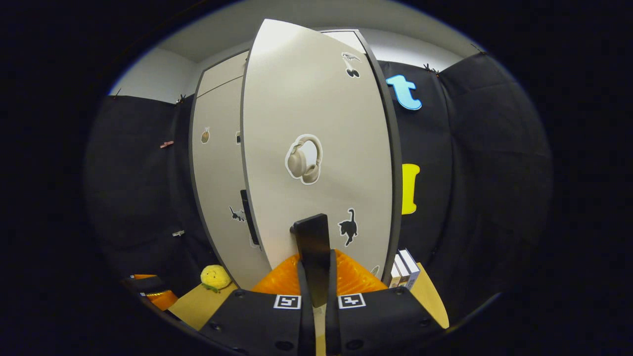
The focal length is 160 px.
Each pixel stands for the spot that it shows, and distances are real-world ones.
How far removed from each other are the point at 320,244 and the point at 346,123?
0.375 ft

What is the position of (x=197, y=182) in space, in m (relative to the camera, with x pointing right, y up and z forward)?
(-0.224, -0.001, 0.234)

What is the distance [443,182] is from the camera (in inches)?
16.30

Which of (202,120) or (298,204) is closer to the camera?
(298,204)

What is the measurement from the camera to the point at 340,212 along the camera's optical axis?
131mm

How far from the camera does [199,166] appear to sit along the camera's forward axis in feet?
0.760

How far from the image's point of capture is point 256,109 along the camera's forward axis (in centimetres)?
9.4

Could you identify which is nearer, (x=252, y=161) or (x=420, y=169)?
(x=252, y=161)

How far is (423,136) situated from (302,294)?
20.04 inches

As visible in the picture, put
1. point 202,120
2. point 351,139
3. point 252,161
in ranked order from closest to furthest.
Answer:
point 252,161, point 351,139, point 202,120

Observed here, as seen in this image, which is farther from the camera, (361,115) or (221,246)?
(221,246)

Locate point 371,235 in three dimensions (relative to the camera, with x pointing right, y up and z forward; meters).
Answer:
(0.054, -0.061, 0.145)

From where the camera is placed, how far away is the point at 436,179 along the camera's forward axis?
41.2cm

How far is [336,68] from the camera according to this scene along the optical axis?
121 millimetres

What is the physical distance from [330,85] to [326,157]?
77 mm

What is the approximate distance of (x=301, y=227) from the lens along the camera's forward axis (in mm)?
108

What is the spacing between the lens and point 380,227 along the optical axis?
0.480ft

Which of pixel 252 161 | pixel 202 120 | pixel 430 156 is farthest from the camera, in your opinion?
pixel 430 156

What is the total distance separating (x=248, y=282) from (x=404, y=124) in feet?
2.021

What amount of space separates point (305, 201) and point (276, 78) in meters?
0.114

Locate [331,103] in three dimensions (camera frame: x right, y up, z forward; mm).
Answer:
(12, 76, 120)

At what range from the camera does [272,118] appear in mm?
101

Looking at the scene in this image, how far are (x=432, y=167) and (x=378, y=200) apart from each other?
408mm
